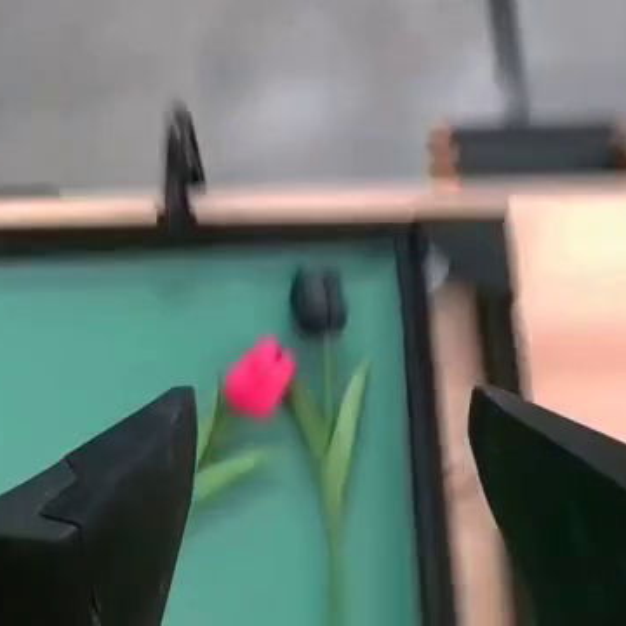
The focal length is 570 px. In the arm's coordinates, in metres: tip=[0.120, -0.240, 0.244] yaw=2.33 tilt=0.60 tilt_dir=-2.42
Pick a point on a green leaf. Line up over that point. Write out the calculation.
Green leaf: pixel (338, 461)
Where the gripper would land: (299, 437)
Offset right in the picture ≈ 0.024 m
Offset up in the picture ≈ -0.014 m
Picture right, in the arm's axes = (cos(yaw), sin(yaw)) = (cos(2.33), sin(2.33)) = (-0.688, 0.725)
Picture up, in the arm's axes = (-sin(yaw), cos(yaw)) = (-0.725, -0.688)
Move = offset right × picture right + offset up × picture up = 0.024 × (-0.688, 0.725) + (-0.014) × (-0.725, -0.688) = (-0.006, 0.027) m
Goal = tip + move = (0.120, -0.240) + (-0.006, 0.027) = (0.114, -0.213) m
Length of the move = √((-0.006)² + 0.027²) = 0.028 m
Lined up before moving (within 0.02 m)? 0.028 ≥ 0.02, so no
